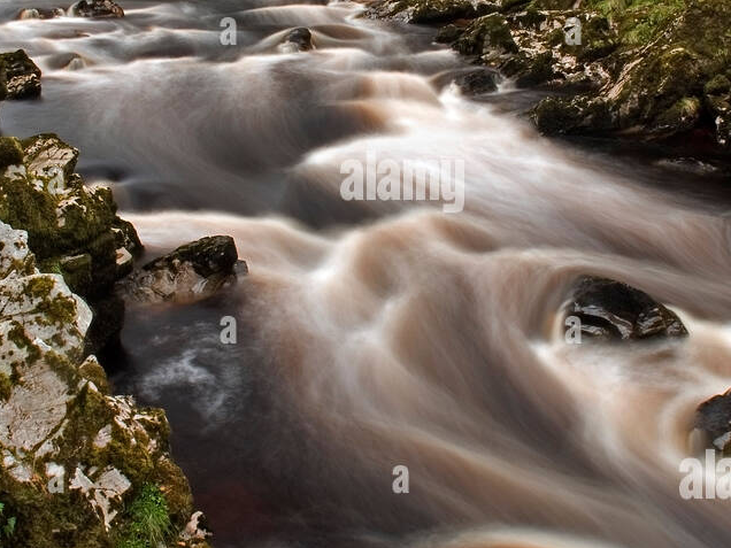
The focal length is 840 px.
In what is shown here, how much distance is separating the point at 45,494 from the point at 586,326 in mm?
5463

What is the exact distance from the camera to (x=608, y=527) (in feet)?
19.9

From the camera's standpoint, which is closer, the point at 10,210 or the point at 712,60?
the point at 10,210

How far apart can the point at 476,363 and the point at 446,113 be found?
7.03 m

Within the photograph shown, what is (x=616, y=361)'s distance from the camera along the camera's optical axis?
7630 mm

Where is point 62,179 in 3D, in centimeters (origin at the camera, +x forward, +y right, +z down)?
(775, -274, -86)

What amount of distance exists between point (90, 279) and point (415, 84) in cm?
905

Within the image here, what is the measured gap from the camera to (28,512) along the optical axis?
3683 millimetres

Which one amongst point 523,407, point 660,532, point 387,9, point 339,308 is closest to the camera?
point 660,532

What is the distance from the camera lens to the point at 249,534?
5.78 metres

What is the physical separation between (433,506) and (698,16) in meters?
9.58

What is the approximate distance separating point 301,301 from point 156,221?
2.60 metres

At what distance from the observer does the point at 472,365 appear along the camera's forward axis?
26.4ft

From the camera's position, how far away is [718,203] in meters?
10.7

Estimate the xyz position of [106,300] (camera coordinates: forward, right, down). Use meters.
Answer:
(7.55, -2.27, 0.23)

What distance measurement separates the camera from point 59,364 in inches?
166

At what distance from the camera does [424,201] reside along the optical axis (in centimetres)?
1121

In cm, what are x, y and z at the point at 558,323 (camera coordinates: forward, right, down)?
(815, 188, 48)

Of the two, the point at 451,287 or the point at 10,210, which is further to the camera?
the point at 451,287

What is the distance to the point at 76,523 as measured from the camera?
383 cm

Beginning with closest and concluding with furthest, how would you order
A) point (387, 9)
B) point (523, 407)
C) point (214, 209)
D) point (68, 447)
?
point (68, 447), point (523, 407), point (214, 209), point (387, 9)

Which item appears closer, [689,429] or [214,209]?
[689,429]

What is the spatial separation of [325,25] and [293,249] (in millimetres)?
9444
